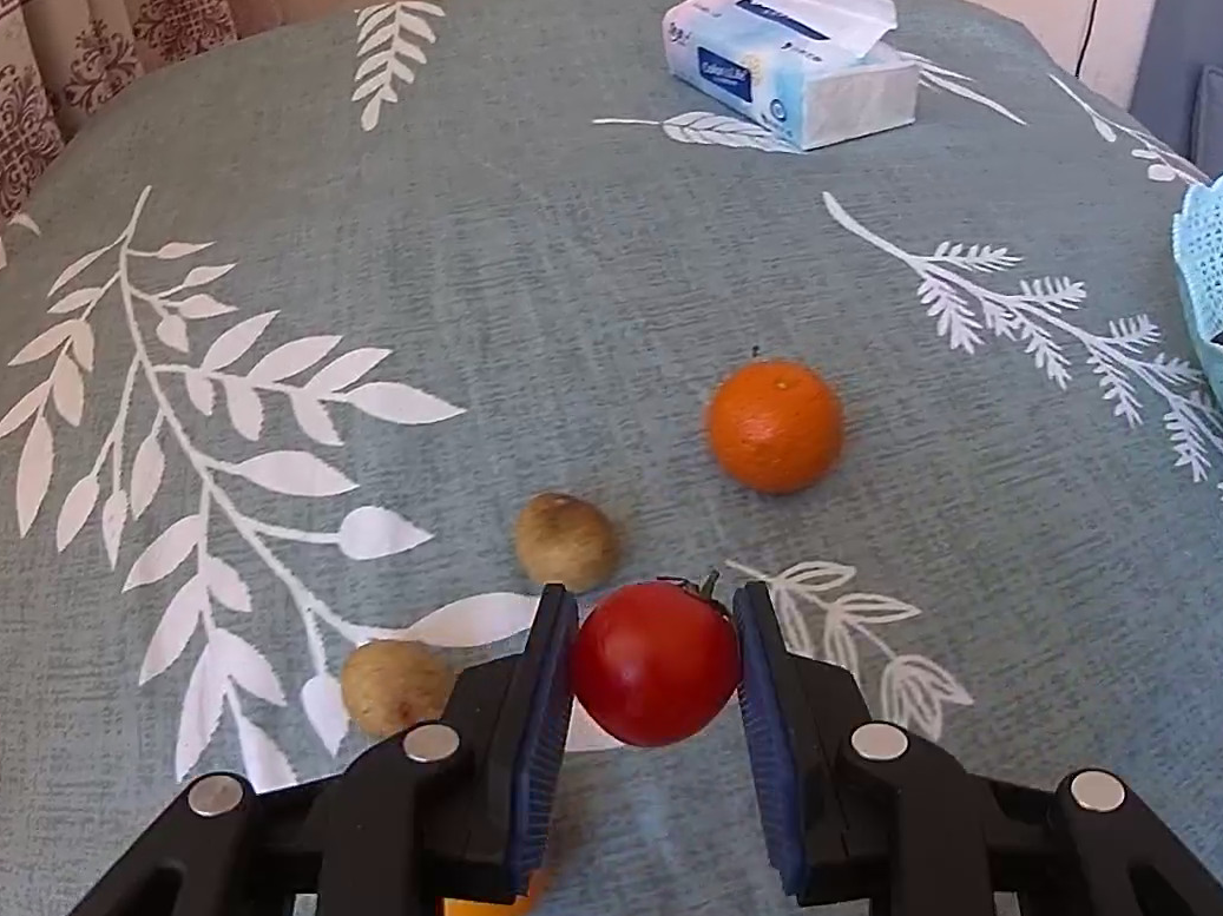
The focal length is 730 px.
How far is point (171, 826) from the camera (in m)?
0.054
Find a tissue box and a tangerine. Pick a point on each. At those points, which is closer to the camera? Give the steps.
Tissue box: at (789, 67), depth ≈ 32.4 cm
Tangerine: at (771, 427), depth ≈ 19.9 cm
Comparison: 19.9 < 32.4
Closer: tangerine
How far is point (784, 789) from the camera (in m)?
0.071
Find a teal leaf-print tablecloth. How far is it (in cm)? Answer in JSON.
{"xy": [215, 539], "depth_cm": 19.8}
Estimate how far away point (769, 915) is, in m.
0.135
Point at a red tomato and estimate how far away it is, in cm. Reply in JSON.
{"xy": [657, 663], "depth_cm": 10.1}
